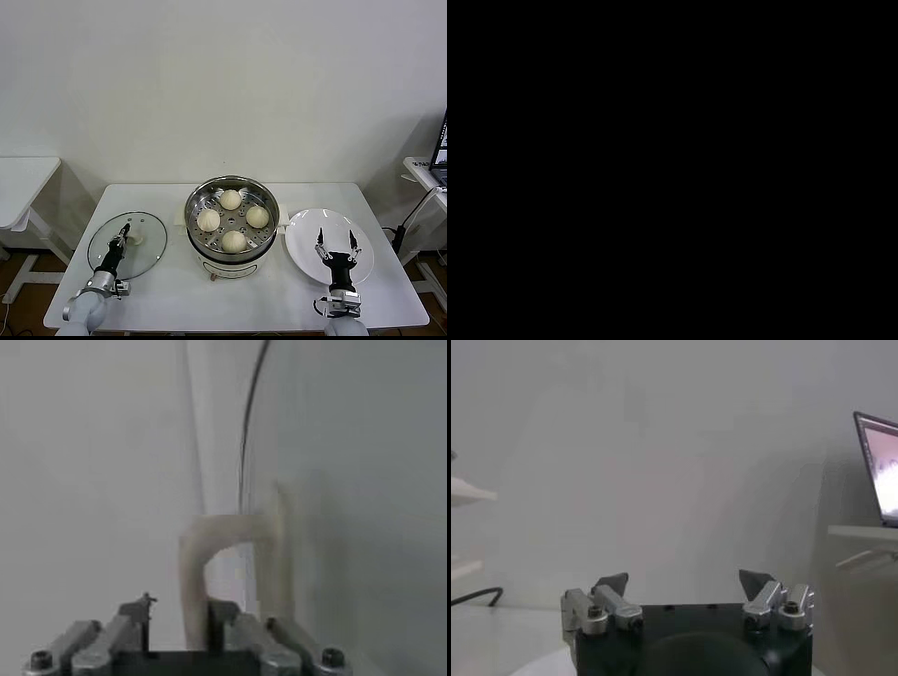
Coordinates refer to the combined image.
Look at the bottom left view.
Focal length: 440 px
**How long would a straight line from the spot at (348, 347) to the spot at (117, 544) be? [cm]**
I get 32.3 centimeters.

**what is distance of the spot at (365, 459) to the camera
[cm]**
The spot at (365, 459) sits about 21.4 centimeters away.

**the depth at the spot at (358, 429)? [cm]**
The spot at (358, 429) sits about 21.6 centimeters away.

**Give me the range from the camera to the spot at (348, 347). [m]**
0.219 meters or so.

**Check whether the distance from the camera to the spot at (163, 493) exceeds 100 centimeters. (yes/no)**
No

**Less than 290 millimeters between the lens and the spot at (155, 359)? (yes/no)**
No

